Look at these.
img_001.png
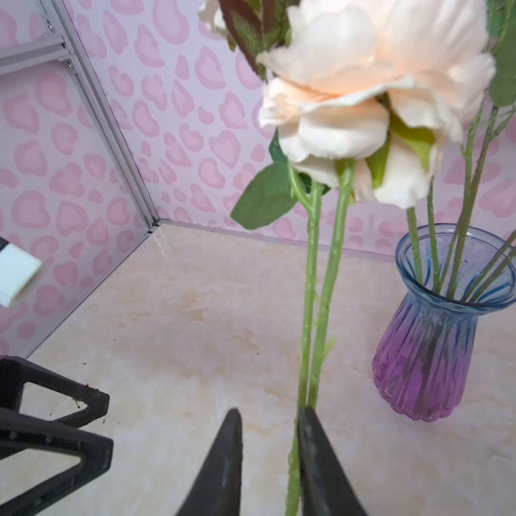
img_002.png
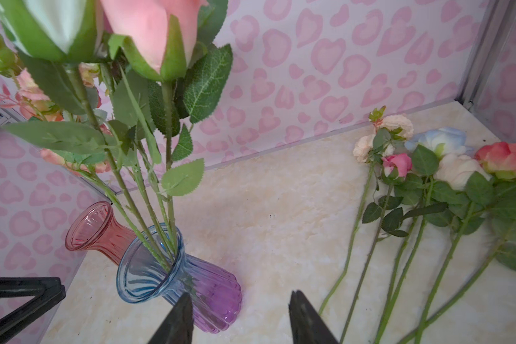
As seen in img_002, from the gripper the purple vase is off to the left.
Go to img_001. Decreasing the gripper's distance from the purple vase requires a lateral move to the right.
